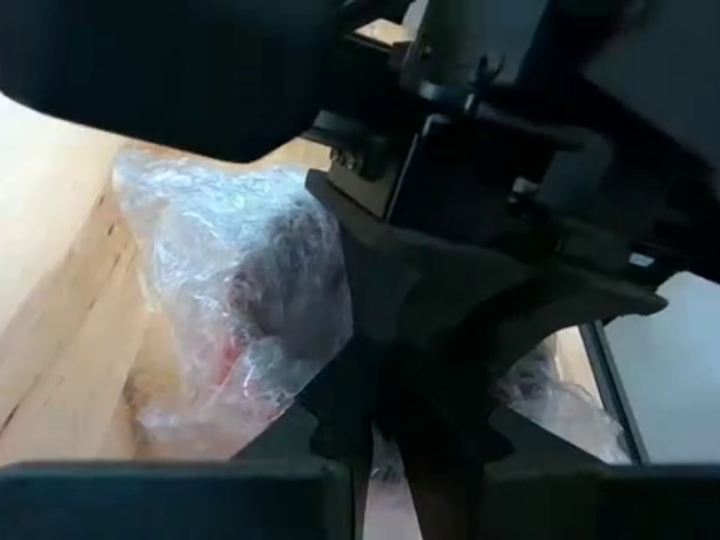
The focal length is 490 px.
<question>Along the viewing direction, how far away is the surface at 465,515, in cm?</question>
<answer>6.3 centimeters from the camera.</answer>
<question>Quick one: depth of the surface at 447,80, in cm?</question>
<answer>Roughly 7.6 centimeters from the viewpoint.</answer>
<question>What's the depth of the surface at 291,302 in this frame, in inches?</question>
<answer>5.0 inches, roughly.</answer>
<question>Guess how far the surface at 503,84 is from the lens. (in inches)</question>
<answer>2.8 inches or so.</answer>
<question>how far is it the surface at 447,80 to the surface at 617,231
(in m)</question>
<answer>Estimated: 0.038 meters.</answer>
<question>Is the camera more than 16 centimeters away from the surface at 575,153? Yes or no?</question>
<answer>no</answer>
